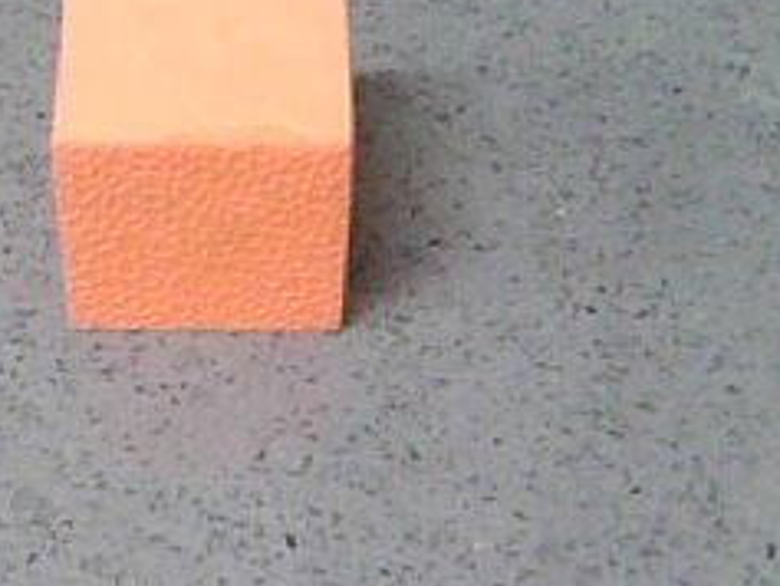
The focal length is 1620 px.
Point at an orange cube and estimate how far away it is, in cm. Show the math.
Position in the image: (205, 120)
Opposite edges: (54, 133), (350, 133)
Span in the image = 350 - 54 = 296 px
Actual span: about 5.7 cm
Depth = focal length * actual span / span in the image = 1620 * 5.7 / 296 = 31.2 cm
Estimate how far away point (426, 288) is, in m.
0.363
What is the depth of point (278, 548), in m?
0.323
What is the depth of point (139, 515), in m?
0.329
